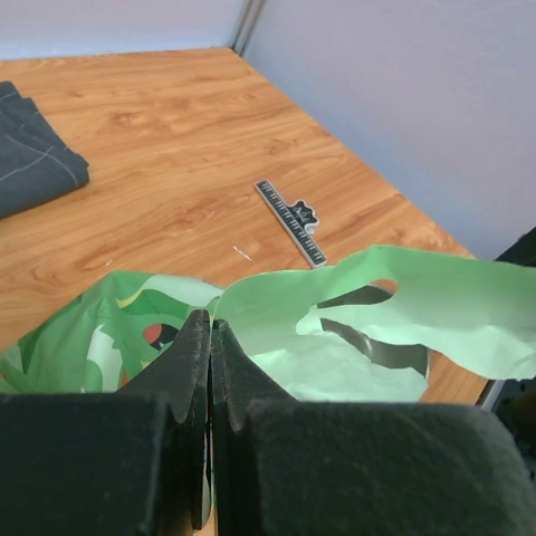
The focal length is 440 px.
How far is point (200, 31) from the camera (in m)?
0.813
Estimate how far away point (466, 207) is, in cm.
71.4
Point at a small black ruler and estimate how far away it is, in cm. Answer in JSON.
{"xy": [298, 218], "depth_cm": 56.3}
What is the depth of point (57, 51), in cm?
63.9
